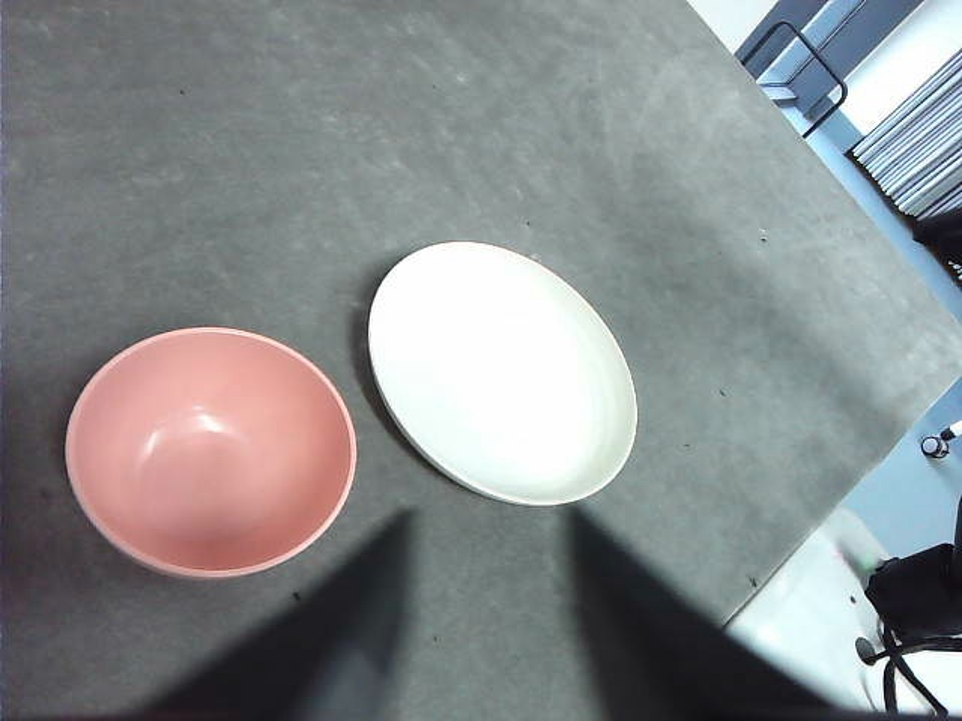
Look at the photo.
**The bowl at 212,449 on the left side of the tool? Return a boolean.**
True

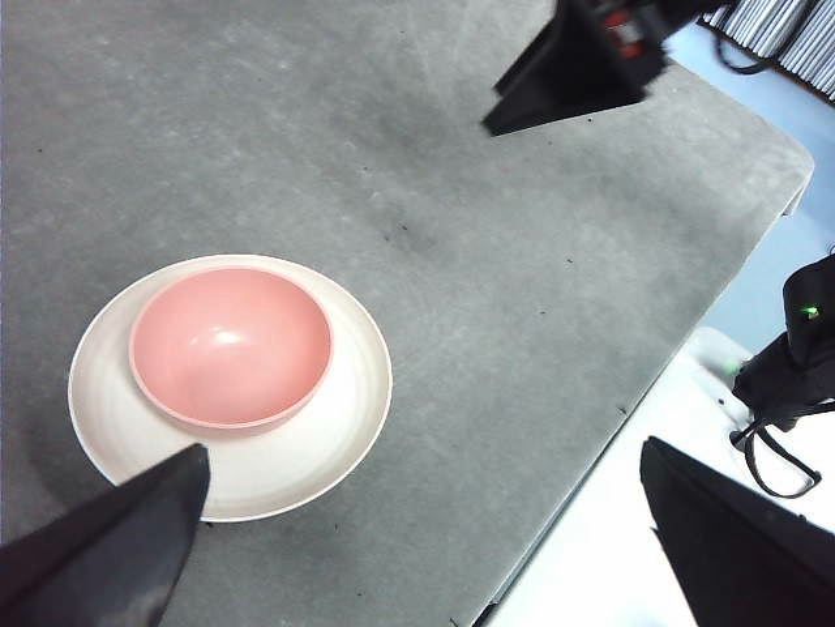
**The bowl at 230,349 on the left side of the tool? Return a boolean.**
True

